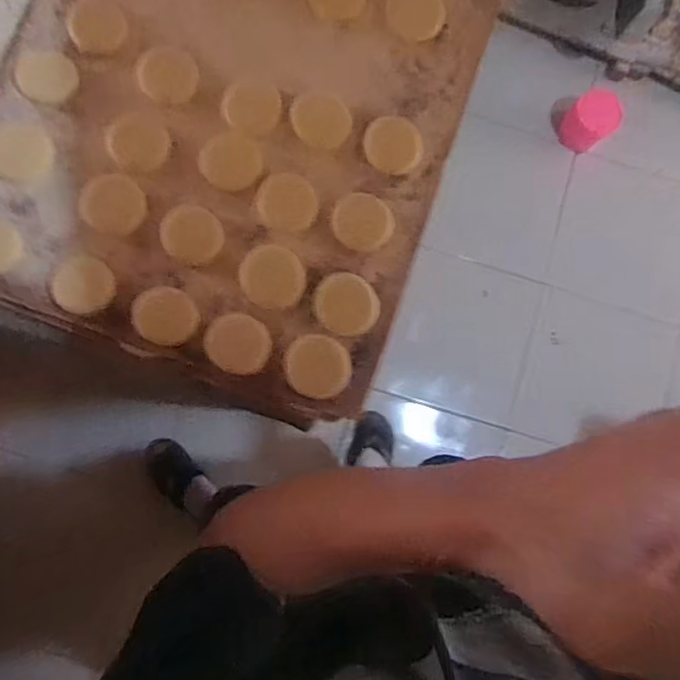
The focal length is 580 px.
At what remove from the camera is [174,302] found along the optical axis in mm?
512

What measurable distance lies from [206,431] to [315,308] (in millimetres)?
916

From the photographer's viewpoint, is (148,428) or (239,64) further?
(148,428)

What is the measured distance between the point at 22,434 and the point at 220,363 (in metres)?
1.035

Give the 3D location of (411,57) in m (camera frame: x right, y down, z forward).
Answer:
(0.070, -0.278, 0.567)

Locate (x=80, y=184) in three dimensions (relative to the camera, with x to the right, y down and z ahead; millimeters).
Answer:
(-235, -141, 514)

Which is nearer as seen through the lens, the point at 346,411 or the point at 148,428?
the point at 346,411

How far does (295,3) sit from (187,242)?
0.261 metres

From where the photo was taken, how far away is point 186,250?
0.519 m

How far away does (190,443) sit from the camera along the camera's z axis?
1.356 metres

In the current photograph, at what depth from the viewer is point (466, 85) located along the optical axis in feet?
1.877

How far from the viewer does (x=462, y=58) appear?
575 millimetres

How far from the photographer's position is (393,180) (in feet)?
1.800

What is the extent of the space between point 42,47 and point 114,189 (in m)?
0.157

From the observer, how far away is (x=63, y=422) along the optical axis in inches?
52.76

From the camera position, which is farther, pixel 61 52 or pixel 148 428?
pixel 148 428

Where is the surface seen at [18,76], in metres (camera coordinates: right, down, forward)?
(-0.298, -0.245, 0.524)

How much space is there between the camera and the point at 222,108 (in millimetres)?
537

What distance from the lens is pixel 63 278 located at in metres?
0.503

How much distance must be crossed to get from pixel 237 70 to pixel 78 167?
174mm

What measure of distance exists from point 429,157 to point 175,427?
1011 millimetres
